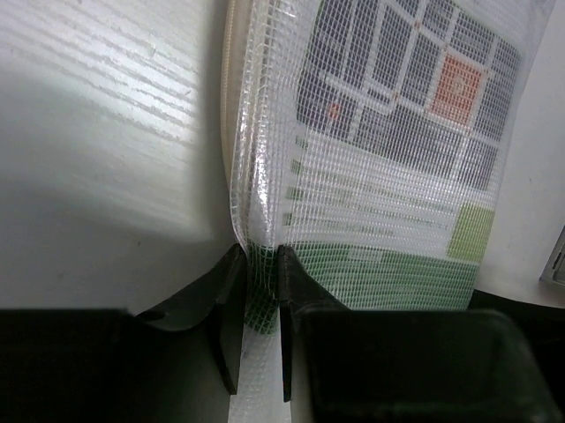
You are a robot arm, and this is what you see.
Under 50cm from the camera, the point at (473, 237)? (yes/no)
yes
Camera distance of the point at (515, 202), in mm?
The point at (515, 202) sits about 284mm away.
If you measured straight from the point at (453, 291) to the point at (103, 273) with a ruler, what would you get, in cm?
About 22.3cm.
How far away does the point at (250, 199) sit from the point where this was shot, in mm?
The point at (250, 199) sits about 141mm away.
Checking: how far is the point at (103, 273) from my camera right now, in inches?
Approximately 5.0in.
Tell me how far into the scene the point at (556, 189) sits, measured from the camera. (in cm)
Maybe 32.4cm.
